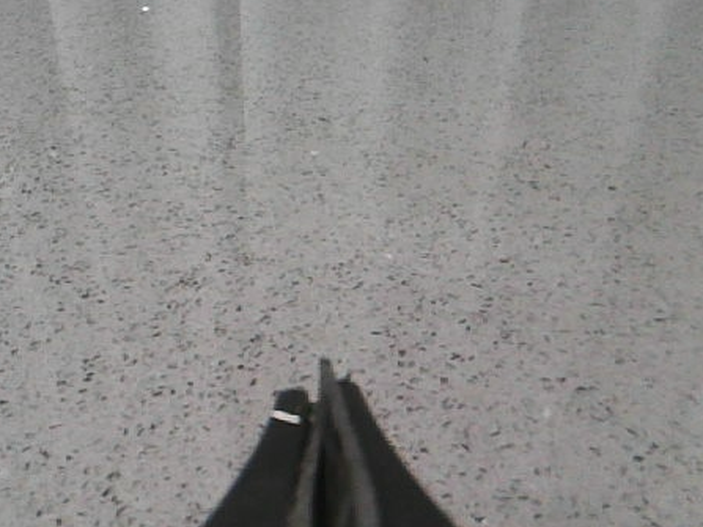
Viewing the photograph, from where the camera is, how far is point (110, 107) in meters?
0.352

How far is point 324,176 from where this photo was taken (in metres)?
0.306

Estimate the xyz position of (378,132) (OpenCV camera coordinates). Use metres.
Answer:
(0.012, -0.058, 0.342)

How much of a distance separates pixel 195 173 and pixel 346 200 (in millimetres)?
62

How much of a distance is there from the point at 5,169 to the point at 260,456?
25.1cm

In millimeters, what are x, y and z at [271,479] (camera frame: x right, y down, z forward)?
(-9, 24, 86)

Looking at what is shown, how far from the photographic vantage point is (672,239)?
0.912 feet

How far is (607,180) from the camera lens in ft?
1.027

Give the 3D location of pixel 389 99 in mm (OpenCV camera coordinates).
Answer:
(18, -79, 373)

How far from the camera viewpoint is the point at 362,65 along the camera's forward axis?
411mm

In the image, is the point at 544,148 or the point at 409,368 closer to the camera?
the point at 409,368

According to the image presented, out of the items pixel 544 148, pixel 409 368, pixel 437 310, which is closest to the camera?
pixel 409 368

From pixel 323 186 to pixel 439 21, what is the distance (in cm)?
22.5

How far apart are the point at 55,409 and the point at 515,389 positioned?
12.0 cm

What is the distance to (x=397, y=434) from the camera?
7.73 inches

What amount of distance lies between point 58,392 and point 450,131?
0.209m

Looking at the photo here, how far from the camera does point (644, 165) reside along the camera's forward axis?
1.066 ft

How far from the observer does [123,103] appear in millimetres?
358

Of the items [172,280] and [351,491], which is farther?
[172,280]

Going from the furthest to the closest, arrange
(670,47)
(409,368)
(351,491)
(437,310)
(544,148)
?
(670,47) > (544,148) > (437,310) > (409,368) > (351,491)

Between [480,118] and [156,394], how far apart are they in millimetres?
215

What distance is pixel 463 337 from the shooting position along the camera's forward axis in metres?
0.229
